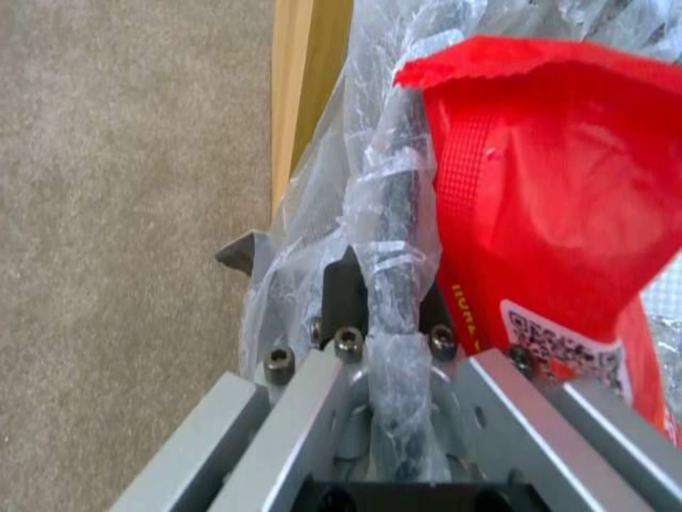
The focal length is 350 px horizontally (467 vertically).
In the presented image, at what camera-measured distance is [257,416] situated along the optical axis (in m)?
0.08

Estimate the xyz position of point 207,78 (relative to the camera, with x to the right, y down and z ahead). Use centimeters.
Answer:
(-20.7, -21.0, 53.9)

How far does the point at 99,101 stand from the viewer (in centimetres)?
47.0

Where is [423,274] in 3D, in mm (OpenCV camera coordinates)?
(26, 4, 108)

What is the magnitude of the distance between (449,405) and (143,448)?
0.34 m

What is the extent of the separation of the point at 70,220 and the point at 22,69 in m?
0.20

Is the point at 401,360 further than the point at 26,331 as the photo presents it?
No

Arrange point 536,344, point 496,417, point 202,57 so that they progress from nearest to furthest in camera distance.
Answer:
1. point 496,417
2. point 536,344
3. point 202,57

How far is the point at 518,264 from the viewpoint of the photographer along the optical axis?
0.303ft

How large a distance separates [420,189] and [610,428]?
6.5 cm

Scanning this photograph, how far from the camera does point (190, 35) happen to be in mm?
566

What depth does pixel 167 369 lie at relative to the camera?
362mm

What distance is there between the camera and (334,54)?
240mm

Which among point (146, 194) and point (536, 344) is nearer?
point (536, 344)

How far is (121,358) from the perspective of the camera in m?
0.35

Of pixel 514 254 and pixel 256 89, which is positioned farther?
pixel 256 89

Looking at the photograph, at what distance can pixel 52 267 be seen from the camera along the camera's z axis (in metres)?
0.37

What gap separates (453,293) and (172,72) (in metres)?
0.55

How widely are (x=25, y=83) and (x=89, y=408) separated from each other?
0.35 metres

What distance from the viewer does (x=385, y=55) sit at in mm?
126

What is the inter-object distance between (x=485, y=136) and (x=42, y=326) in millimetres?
429

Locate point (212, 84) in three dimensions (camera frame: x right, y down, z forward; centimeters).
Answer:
(-19.7, -20.2, 53.6)

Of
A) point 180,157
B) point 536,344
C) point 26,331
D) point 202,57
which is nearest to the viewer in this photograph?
point 536,344
